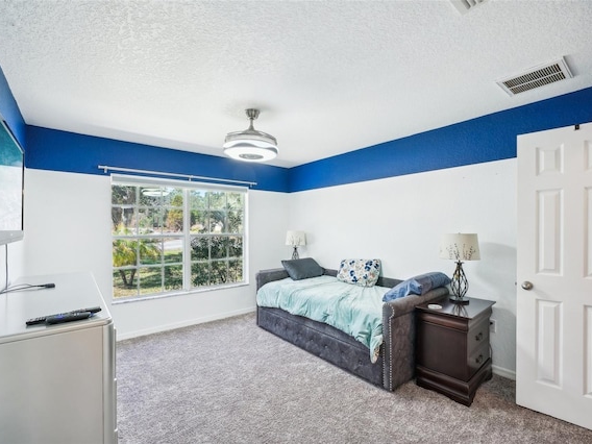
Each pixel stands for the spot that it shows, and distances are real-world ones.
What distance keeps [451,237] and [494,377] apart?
1344 mm

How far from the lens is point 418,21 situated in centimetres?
155

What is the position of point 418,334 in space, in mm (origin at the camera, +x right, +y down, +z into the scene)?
(1095, 1000, 2564)

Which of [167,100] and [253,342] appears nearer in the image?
[167,100]

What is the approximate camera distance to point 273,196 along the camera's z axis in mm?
5084

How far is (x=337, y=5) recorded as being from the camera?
1446 millimetres

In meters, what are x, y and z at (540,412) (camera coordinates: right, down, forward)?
(1.80, 1.40, 2.09)

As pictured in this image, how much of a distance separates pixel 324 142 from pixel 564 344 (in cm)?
302

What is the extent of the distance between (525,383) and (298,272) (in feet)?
8.86

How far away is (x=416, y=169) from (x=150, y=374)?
3.53 m

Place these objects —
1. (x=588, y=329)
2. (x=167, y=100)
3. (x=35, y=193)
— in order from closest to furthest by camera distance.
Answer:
(x=588, y=329) → (x=167, y=100) → (x=35, y=193)

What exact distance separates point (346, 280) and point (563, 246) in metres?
2.35

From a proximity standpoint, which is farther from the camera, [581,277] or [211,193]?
[211,193]

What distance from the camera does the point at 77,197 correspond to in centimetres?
345

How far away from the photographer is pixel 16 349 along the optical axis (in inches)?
38.3

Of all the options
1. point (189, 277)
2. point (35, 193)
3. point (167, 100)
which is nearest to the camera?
point (167, 100)

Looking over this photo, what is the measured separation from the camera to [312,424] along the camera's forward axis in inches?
80.5

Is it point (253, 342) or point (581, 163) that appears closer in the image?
point (581, 163)

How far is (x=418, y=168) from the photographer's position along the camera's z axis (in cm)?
340

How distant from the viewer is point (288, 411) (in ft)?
7.20

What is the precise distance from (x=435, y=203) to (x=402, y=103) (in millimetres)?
1220

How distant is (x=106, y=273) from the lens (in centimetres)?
360

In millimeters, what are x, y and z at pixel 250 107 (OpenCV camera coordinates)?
(-413, -1047, 2686)
